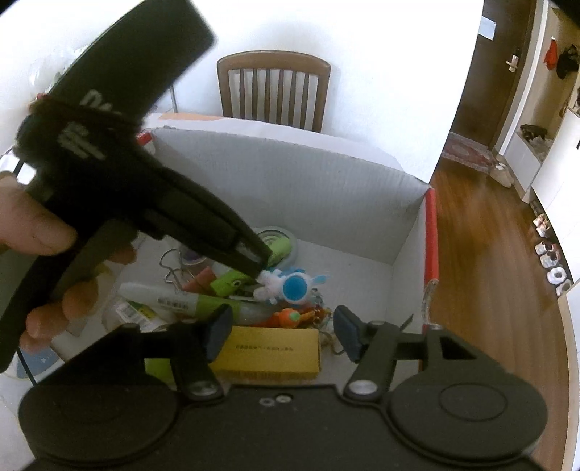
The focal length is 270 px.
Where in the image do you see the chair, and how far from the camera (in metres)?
(274, 91), 1.007 metres

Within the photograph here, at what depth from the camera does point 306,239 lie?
0.939 ft

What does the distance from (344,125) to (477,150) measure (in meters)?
1.92

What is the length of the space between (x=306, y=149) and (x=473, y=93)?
2699mm

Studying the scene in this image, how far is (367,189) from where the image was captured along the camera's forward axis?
218 mm

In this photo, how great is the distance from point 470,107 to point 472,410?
9.428ft

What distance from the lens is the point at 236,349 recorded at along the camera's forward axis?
0.16 meters

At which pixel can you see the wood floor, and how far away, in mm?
(471, 254), 1274 mm

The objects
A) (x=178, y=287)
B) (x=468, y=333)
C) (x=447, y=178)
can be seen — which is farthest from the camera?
(x=447, y=178)

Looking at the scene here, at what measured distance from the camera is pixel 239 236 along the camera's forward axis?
0.11 meters

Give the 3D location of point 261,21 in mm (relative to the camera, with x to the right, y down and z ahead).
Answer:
(-87, -888, 780)

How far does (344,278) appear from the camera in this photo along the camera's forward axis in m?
0.26

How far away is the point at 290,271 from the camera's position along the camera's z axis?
0.808 feet

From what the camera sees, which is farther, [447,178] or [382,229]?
[447,178]

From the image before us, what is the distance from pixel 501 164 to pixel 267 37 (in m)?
2.27

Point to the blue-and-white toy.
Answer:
[290, 286]

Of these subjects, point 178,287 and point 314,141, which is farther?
point 314,141

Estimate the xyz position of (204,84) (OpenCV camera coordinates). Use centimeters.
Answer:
(-37.0, -76.5, 106.0)

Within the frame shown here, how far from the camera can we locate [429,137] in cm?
96.6

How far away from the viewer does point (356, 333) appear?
9.7cm
